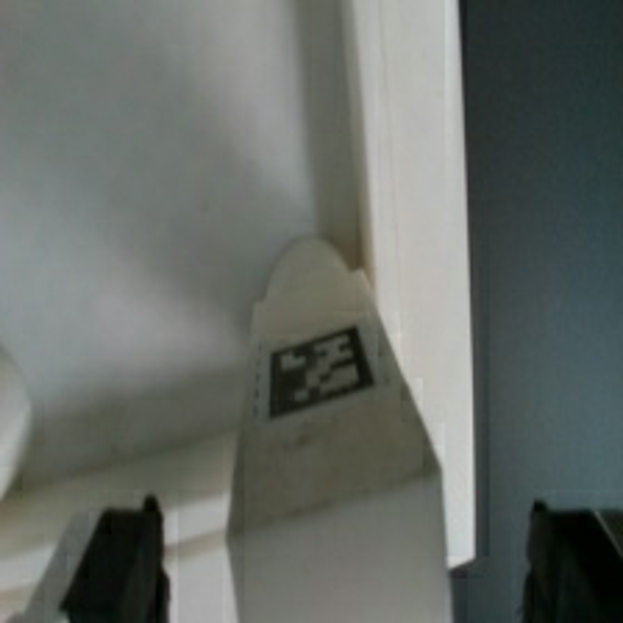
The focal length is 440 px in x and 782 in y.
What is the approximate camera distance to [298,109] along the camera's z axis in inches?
5.64

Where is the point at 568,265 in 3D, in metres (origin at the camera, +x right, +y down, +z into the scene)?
(0.092, -0.008, 0.161)

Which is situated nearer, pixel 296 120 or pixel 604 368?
pixel 296 120

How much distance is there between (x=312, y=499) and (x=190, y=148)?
0.325ft

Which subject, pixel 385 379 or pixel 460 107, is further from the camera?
pixel 460 107

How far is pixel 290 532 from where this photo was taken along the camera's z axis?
6.3cm

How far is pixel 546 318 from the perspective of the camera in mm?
163

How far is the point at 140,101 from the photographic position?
13.9 cm

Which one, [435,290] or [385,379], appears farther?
[435,290]

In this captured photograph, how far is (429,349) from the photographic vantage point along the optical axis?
13.2cm

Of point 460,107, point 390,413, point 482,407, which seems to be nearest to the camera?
point 390,413

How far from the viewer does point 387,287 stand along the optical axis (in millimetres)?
128

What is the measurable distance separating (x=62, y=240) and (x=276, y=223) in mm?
70

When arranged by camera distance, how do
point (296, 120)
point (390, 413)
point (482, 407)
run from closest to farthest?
point (390, 413), point (296, 120), point (482, 407)

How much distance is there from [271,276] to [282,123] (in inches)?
1.16

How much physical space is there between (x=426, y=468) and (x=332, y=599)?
0.058 feet

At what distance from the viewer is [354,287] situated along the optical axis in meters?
0.12

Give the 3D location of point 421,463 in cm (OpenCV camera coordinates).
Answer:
(1.5, 1.3, 6.5)

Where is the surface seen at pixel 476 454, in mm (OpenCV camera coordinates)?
(62, 32, 171)

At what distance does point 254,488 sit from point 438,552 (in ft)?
0.09

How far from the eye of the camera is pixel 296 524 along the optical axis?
0.06 metres

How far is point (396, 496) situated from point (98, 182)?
120mm

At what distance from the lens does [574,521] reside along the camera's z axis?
0.251ft
